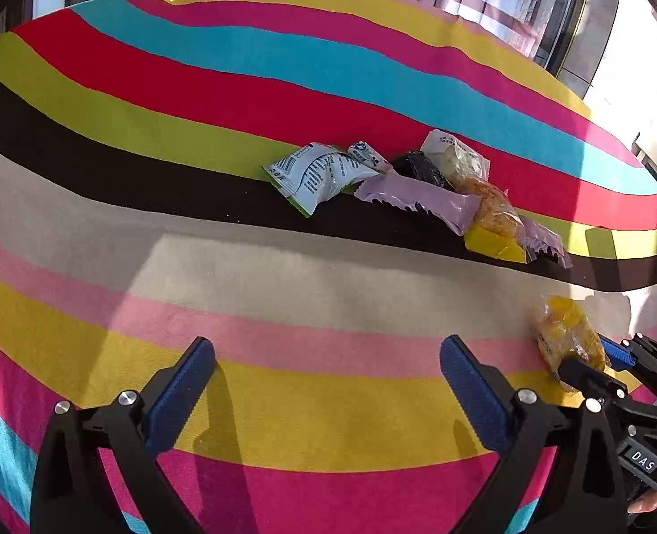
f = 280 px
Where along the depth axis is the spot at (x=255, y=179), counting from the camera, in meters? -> 0.182 meters from the camera.
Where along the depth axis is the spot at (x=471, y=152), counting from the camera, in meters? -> 0.219 meters from the camera.
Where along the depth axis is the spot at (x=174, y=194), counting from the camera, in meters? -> 0.159 meters from the camera.
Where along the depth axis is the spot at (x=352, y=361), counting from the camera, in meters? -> 0.122 meters from the camera.
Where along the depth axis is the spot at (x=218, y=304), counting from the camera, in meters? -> 0.127 meters from the camera.
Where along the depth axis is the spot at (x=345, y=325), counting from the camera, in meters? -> 0.133 meters from the camera.
